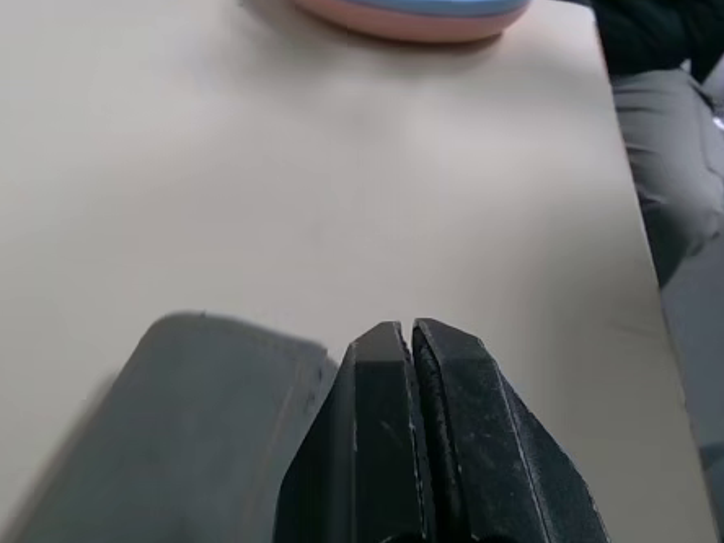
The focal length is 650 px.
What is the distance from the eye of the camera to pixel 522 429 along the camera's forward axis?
69mm

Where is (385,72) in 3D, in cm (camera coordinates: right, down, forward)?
(1.4, -11.7, 37.8)

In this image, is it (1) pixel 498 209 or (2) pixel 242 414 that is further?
(1) pixel 498 209

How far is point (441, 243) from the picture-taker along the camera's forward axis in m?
0.263

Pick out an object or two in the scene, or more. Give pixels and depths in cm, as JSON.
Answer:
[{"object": "salmon pink plate", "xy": [380, 22], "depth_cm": 39.2}]

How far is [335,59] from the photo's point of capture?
382 mm

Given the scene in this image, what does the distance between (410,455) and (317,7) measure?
38.4 cm

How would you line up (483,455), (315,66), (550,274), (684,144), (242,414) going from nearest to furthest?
1. (483,455)
2. (242,414)
3. (550,274)
4. (315,66)
5. (684,144)

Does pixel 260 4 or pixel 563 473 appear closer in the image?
pixel 563 473

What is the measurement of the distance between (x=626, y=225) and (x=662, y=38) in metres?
0.797

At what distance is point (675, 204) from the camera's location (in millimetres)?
851

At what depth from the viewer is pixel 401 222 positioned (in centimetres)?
27.1

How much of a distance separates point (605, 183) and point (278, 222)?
0.170 metres

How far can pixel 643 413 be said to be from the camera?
0.212 meters

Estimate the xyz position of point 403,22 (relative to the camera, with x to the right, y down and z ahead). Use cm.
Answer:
(2.5, -15.1, 39.0)

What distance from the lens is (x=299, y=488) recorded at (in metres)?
0.064

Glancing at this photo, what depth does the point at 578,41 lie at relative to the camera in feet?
1.530
